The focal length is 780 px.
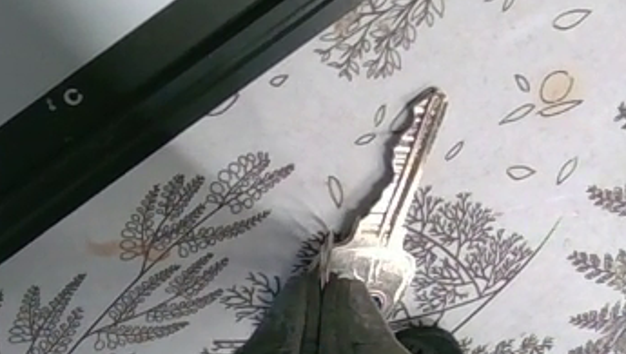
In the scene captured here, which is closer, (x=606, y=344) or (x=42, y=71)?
(x=42, y=71)

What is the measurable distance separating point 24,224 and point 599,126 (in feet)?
0.384

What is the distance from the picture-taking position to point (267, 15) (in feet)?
0.345

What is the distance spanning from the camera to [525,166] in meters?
0.163

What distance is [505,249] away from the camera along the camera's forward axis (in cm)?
17.3

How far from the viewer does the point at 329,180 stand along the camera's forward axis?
0.486 feet

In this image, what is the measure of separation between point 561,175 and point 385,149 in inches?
1.76

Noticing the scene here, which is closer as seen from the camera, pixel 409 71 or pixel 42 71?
pixel 42 71

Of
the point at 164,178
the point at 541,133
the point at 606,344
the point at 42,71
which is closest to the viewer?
the point at 42,71

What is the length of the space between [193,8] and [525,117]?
0.080 meters

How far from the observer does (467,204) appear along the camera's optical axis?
6.40 inches

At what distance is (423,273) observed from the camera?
0.550 feet

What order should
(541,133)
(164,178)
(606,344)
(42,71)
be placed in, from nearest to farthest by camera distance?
(42,71)
(164,178)
(541,133)
(606,344)

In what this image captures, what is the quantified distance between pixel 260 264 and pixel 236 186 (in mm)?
18

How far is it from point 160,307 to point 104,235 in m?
0.020

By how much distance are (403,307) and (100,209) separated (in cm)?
7.0

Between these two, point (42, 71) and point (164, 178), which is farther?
point (164, 178)

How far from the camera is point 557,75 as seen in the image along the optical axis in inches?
6.09

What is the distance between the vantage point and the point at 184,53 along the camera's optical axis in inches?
4.15

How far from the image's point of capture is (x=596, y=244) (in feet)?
0.598

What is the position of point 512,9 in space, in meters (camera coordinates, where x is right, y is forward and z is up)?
(0.037, 0.144, 0.031)

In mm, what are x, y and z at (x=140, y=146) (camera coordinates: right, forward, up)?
(-24, 109, 4)

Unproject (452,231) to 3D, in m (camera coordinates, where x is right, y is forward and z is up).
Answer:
(0.030, 0.165, -0.012)
